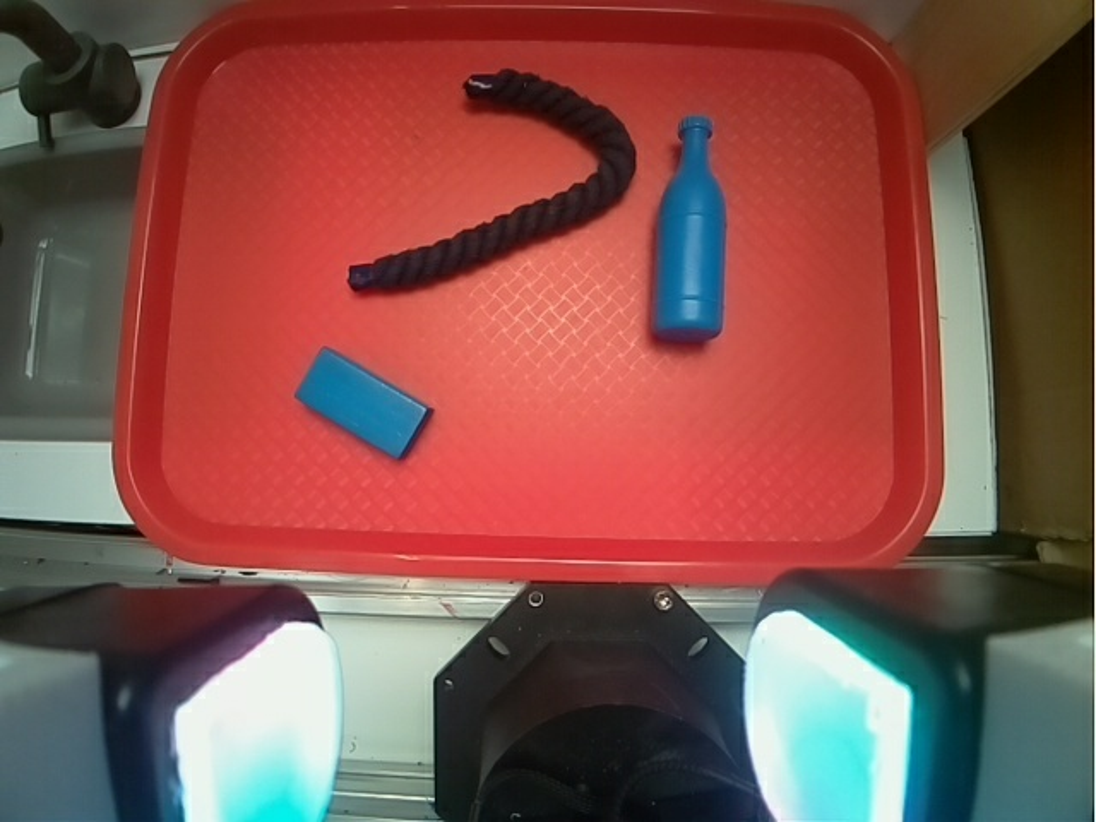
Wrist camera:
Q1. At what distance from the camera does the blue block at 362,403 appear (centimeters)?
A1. The camera is 28.3 cm from the blue block at 362,403.

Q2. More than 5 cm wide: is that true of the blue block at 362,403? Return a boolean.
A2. false

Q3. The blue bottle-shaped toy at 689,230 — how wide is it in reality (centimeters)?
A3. About 3.2 cm across.

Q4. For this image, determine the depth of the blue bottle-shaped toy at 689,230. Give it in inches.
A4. Approximately 10.7 in.

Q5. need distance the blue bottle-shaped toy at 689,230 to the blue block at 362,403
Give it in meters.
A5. I'd say 0.182 m.

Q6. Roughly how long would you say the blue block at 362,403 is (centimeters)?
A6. My estimate is 6.4 cm.

